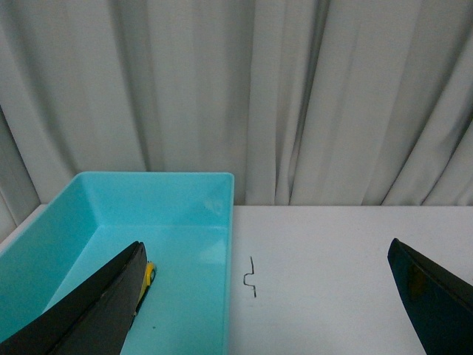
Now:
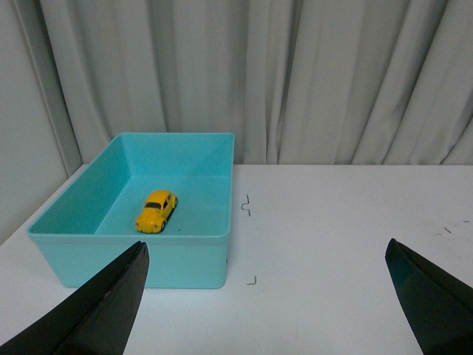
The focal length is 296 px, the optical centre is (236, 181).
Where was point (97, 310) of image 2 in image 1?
on the gripper
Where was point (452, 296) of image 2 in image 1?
on the gripper
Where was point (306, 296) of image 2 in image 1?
[305, 294]
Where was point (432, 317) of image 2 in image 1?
on the gripper
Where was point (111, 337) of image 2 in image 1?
on the gripper
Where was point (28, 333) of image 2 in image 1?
on the gripper
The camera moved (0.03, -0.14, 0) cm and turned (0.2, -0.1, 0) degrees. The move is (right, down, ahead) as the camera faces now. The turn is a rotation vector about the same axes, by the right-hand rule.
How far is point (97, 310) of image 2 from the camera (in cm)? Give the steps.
Same point in image 1: it moves with the camera, so can't triangulate
Depth by eye ~ 7.0 cm
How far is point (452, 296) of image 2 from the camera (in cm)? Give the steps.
Same point in image 1: it moves with the camera, so can't triangulate
Depth by eye ~ 7.4 cm
